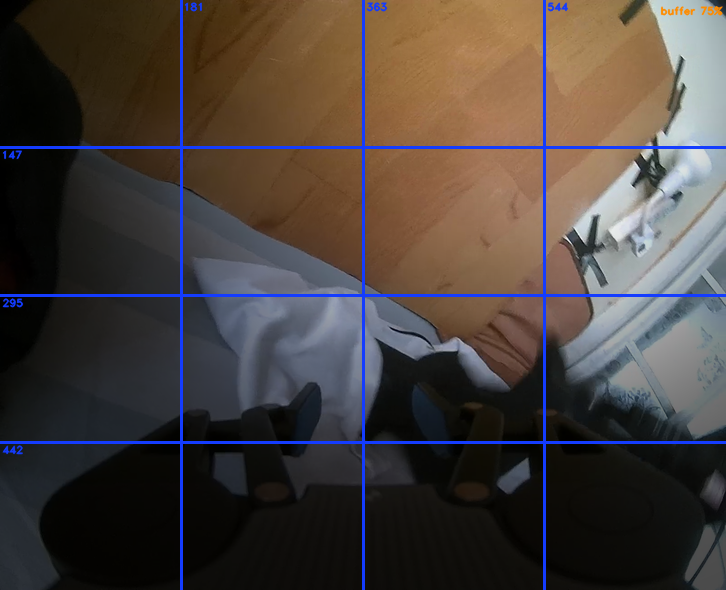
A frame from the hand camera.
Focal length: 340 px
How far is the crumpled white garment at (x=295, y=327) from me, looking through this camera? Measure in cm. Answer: 19.3cm
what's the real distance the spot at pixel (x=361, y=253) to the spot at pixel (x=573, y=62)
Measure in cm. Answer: 34.9cm
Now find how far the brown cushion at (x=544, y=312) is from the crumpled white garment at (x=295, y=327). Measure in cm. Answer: 50.8cm
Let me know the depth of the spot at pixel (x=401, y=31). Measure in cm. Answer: 22.2cm
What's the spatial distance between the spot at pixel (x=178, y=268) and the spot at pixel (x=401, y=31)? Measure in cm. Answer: 26.9cm
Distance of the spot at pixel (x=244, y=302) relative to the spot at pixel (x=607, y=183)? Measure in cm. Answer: 50.5cm
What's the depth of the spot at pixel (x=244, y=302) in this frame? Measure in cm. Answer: 18.7cm
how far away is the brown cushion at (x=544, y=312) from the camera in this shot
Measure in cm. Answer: 55.6cm
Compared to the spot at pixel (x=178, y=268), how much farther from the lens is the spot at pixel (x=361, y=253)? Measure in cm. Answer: 18.6cm
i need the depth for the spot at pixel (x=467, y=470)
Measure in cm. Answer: 6.6cm
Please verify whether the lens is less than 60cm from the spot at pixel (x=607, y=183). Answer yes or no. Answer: Yes
